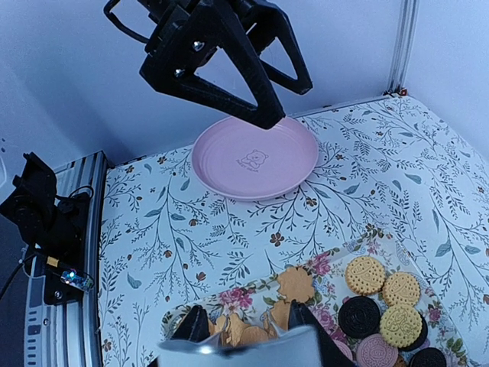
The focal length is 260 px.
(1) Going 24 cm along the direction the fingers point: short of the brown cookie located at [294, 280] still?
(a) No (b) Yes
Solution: a
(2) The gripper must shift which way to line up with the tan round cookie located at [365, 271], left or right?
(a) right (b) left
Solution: a
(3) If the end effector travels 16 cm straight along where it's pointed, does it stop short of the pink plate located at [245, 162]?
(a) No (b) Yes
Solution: b
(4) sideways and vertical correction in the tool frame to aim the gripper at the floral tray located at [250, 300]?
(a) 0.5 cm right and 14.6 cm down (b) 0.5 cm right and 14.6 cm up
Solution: a
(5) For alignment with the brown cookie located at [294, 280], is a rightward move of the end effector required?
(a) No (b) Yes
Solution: b
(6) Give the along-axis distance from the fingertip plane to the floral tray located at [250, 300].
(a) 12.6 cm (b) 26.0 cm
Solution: a
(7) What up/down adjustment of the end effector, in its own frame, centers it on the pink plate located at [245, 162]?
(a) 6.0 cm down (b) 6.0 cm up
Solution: a
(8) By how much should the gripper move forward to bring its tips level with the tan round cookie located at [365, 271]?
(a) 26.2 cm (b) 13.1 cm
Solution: b
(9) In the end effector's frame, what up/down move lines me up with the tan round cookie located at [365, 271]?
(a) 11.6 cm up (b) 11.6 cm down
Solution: b
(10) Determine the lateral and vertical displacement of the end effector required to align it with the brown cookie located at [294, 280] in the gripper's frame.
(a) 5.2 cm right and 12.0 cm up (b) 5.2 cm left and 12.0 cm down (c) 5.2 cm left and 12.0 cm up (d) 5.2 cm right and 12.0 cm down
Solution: d
